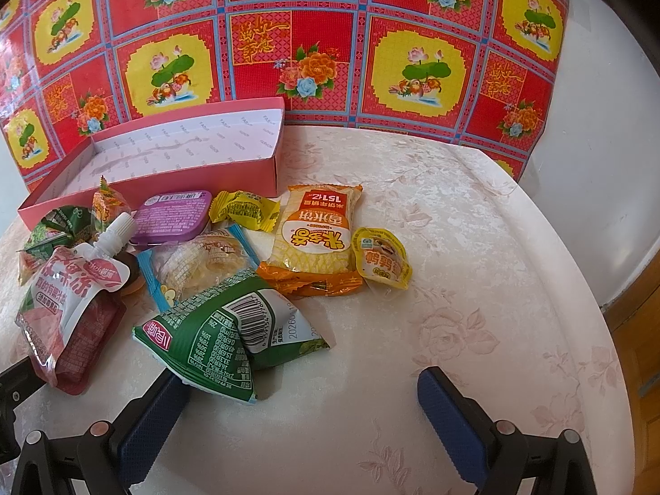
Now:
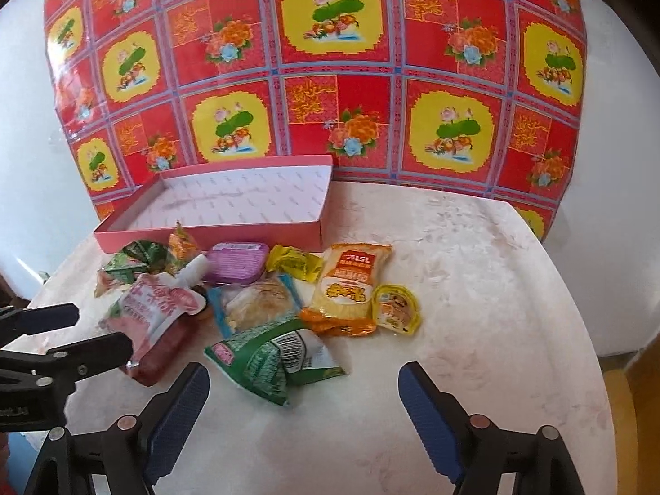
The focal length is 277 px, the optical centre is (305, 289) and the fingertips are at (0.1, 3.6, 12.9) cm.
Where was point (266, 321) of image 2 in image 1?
[213, 284]
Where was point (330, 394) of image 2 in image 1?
[312, 376]
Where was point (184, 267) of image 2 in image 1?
[105, 230]
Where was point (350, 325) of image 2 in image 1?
[328, 280]
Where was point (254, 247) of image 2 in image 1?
[194, 195]
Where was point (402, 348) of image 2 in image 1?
[394, 307]
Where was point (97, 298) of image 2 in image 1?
[22, 287]
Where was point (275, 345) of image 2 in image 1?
[229, 314]
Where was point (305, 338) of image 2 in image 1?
[271, 301]
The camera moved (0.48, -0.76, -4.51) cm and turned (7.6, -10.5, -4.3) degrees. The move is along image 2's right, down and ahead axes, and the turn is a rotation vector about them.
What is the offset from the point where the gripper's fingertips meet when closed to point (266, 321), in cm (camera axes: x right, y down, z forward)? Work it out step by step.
In image 1: (213, 284)
Lens distortion: small
Corrected for the turn = (213, 284) rotated by (-7.6, 10.5, 4.3) degrees = (266, 316)
Shift in y = 316 - 321 = -5 px, too small to triangulate
Depth by eye: about 17.7 cm
Right of the camera = (x - centre x) * depth / focal length = (266 - 305) * 17.7 / 277 = -2.5 cm
Down from the camera = (y - centre y) * depth / focal length = (321 - 289) * 17.7 / 277 = 2.0 cm
From the fingertips = (right, down, depth) - fingertips = (-2.5, 2.0, 17.7) - (0.1, 3.6, 12.9) = (-2.6, -1.6, 4.8) cm
Between the fingers? no
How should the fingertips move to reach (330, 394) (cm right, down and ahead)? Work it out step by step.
In image 1: (312, 376)
Lens distortion: too large to triangulate
Depth by eye: about 15.0 cm
Right of the camera: about 1.4 cm
Down from the camera: about 6.0 cm
From the fingertips = (right, down, depth) - fingertips = (1.4, 6.0, 15.0) - (0.1, 3.6, 12.9) = (1.3, 2.4, 2.1) cm
Between the fingers? no
